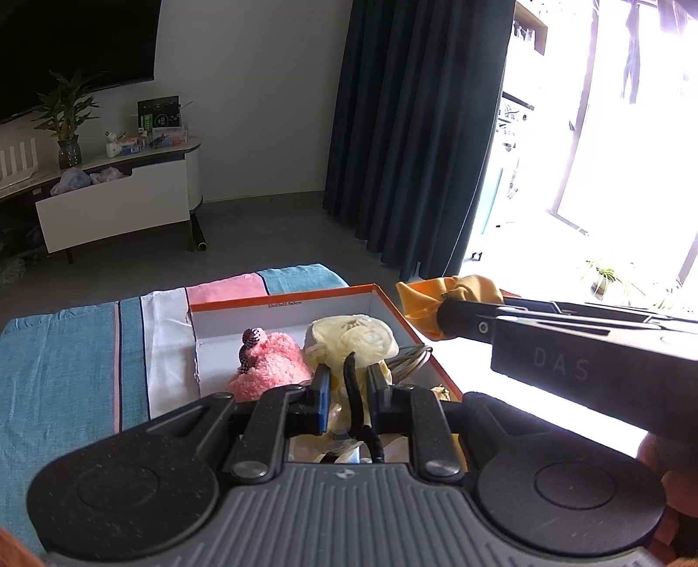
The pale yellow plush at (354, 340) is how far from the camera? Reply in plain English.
14.4 cm or so.
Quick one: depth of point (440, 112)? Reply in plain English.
87.3 cm from the camera.
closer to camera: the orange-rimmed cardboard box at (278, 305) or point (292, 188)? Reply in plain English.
Pretty sure it's the orange-rimmed cardboard box at (278, 305).
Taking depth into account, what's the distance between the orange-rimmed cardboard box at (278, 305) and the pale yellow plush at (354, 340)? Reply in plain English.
Close to 23.4 cm.
